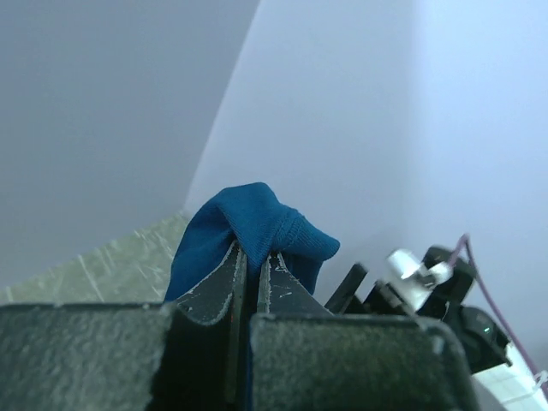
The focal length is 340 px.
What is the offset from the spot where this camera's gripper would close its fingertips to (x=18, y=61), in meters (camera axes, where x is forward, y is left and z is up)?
(0.302, 0.340, 0.217)

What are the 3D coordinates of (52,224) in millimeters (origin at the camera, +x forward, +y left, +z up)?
(672, 446, -35)

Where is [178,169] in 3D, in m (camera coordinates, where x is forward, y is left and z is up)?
(0.929, 0.262, 0.105)

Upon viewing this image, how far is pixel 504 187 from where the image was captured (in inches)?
25.47

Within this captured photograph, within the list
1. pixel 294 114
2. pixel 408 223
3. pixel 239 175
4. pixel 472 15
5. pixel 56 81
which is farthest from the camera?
pixel 239 175

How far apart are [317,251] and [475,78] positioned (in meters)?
0.654

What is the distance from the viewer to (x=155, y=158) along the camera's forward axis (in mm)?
814

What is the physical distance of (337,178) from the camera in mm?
804

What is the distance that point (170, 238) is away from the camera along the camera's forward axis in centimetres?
95.7

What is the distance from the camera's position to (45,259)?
0.712 meters

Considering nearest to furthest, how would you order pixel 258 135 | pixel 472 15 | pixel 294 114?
pixel 472 15, pixel 294 114, pixel 258 135

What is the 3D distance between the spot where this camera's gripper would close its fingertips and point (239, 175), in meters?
0.801

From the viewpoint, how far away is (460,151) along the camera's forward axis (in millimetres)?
665

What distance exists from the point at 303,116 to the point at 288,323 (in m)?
0.802

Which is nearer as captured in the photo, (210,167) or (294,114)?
(294,114)

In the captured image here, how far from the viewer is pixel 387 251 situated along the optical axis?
2.630 feet

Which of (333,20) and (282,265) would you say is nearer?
(282,265)

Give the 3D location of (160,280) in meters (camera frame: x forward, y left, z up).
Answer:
(0.832, 0.280, -0.181)

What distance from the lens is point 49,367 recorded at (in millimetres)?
30

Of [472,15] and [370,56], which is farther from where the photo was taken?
[370,56]

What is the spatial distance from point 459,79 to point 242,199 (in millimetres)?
655

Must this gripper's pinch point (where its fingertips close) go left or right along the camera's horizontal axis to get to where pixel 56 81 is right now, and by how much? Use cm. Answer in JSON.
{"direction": "left", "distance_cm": 32.6}

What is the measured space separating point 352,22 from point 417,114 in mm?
232

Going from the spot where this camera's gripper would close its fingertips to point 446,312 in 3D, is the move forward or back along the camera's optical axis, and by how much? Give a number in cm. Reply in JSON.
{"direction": "forward", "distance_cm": 29.0}

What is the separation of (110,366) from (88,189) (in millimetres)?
763

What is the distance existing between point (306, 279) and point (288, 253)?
26mm

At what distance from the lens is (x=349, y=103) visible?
2.421 ft
